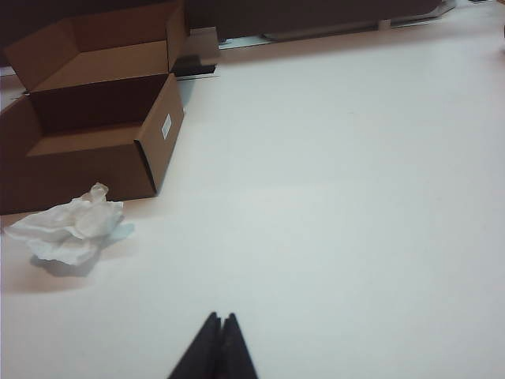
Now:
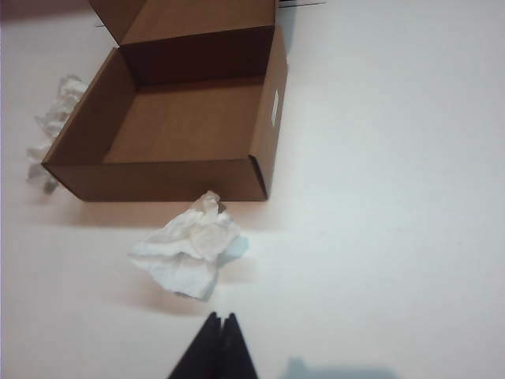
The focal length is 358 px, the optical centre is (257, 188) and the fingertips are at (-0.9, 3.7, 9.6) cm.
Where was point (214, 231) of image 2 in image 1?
[98, 210]
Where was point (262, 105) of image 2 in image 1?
[151, 112]
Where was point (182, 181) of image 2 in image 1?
[72, 178]
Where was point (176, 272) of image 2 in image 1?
[55, 250]
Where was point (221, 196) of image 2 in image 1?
[110, 188]
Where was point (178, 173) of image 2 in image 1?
[68, 166]
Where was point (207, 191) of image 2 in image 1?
[95, 183]
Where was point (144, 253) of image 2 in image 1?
[23, 229]
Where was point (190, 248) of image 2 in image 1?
[73, 230]
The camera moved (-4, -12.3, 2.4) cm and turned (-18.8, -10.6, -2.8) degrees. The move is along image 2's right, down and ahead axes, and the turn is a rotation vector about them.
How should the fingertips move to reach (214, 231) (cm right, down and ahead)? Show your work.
In image 1: (98, 210)
Lens distortion: small
Without the rotation = (98, 210) rotated by (18.8, 10.6, 2.8) degrees = (170, 86)
Parallax in y = 86 - 231 = -145 px
Pixels from centre = 86 - 188 = -102 px
Depth = (focal length * move down - pixels from centre * move ahead) / parallax = (358 * (-12.3) - (-102) * 2.4) / (-145) = (-4403.4 - (-244.8)) / (-145) = -4158.6 / (-145) = 28.7 cm
Right of the camera = (x - centre x) * depth / focal length = (214 - 257) * 28.7 / 358 = -3.4 cm
Down from the camera = (y - centre y) * depth / focal length = (231 - 188) * 28.7 / 358 = 3.4 cm
From the fingertips = (right, down, depth) - fingertips = (-3.4, 3.4, 28.7) - (-0.9, 3.7, 9.6) = (-2.5, -0.3, 19.1) cm
Between the fingers? no
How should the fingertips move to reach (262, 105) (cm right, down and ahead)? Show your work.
In image 1: (151, 112)
Lens distortion: small
Without the rotation = (151, 112) rotated by (18.8, 10.6, 2.8) degrees = (218, -24)
Parallax in y = -24 - 105 = -129 px
Pixels from centre = -24 - 188 = -212 px
Depth = (focal length * move down - pixels from centre * move ahead) / parallax = (358 * (-12.3) - (-212) * 2.4) / (-129) = (-4403.4 - (-508.8)) / (-129) = -3894.6 / (-129) = 30.2 cm
Right of the camera = (x - centre x) * depth / focal length = (262 - 257) * 30.2 / 358 = 0.4 cm
Down from the camera = (y - centre y) * depth / focal length = (105 - 188) * 30.2 / 358 = -7.0 cm
From the fingertips = (right, down, depth) - fingertips = (0.4, -7.0, 30.2) - (-0.9, 3.7, 9.6) = (1.3, -10.7, 20.6) cm
Between the fingers? no
